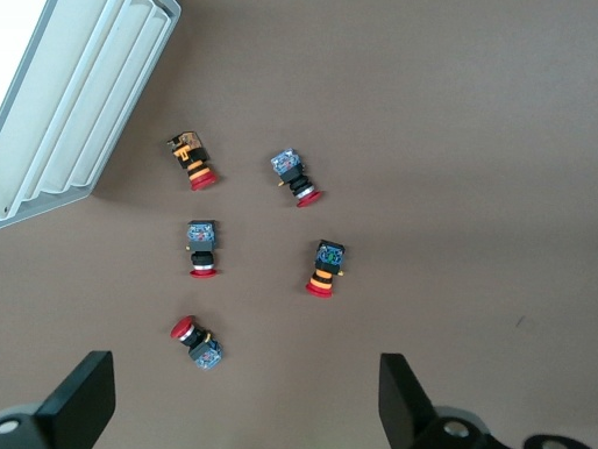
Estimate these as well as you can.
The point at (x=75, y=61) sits 38.5 cm from the camera.
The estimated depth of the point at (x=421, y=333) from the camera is 68.9 cm.
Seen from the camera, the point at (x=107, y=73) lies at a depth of 48.4 cm.
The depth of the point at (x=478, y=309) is 68.4 cm.
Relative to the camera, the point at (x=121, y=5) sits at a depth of 42.0 cm.
